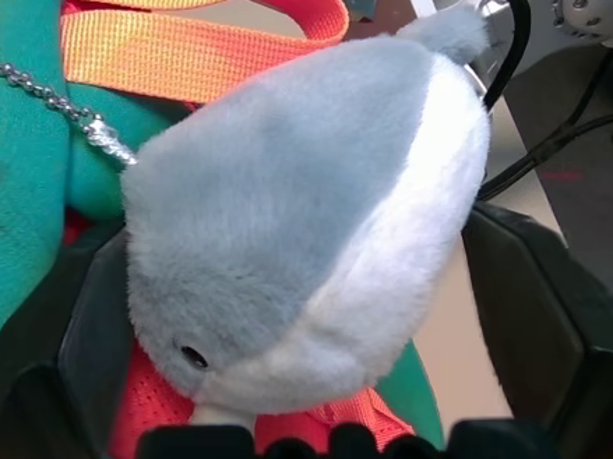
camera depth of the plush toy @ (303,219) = 10.2 cm
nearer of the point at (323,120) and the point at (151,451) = the point at (151,451)
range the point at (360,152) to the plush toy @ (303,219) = 1.7 cm
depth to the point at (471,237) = 11.6 cm
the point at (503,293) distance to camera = 10.3 cm
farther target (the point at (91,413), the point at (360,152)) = the point at (360,152)
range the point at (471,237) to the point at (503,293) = 1.7 cm
